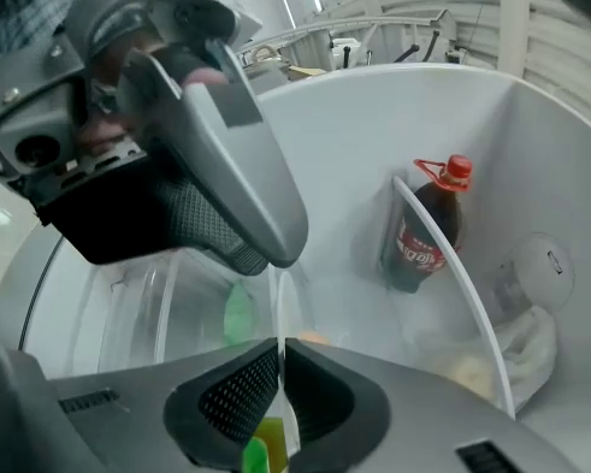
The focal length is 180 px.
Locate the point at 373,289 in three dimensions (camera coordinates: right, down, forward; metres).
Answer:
(0.197, 0.130, 0.427)

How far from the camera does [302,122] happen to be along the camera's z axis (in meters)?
0.177

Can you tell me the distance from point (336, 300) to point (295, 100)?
1.365ft

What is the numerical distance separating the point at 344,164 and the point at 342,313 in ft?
1.113

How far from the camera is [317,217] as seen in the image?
11.41 inches

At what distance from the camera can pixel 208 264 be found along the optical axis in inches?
13.25

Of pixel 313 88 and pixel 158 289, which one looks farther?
pixel 158 289

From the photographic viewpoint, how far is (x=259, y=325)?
42.8 centimetres

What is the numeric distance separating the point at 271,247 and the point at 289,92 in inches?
6.24

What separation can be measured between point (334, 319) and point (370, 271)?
15.5 cm

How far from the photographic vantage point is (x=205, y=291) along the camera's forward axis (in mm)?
343

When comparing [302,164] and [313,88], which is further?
[302,164]

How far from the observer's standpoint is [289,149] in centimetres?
19.9

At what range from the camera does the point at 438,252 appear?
0.750 feet

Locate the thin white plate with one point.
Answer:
(282, 312)

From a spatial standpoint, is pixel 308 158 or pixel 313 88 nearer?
pixel 313 88

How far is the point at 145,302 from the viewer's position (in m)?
0.196

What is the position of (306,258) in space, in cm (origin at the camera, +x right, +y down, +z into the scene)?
(2.3, 4.5, 37.5)
